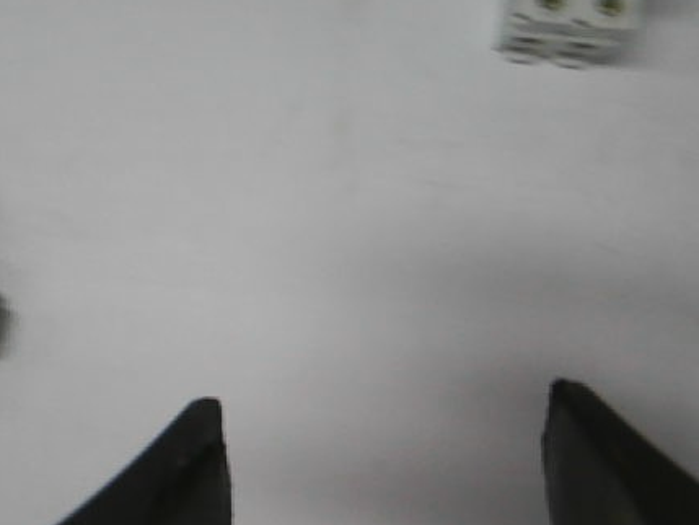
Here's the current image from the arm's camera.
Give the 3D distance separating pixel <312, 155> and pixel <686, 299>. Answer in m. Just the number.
0.14
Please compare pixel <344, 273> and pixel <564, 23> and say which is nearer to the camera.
pixel <564, 23>
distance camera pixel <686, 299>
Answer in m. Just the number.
0.28
